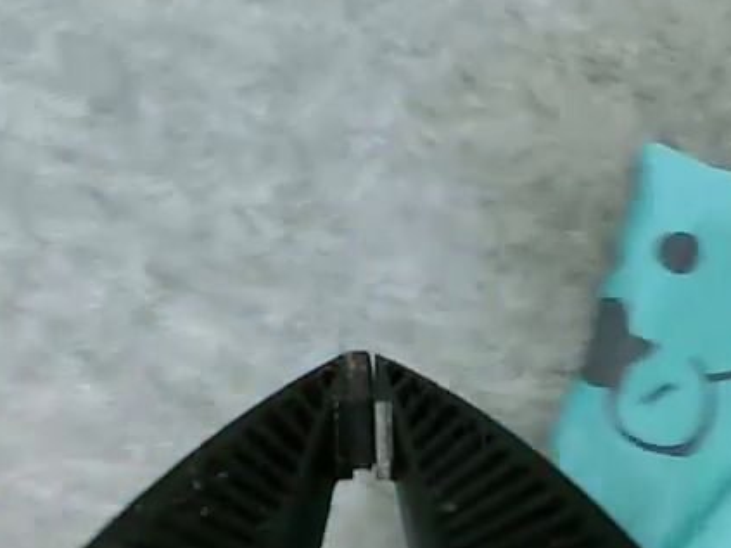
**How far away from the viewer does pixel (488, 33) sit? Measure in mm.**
187

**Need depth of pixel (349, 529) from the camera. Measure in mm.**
198

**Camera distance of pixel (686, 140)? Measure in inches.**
7.5

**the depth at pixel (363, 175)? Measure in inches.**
7.4

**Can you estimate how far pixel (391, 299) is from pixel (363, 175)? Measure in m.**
0.031

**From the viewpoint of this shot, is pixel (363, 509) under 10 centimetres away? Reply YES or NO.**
NO

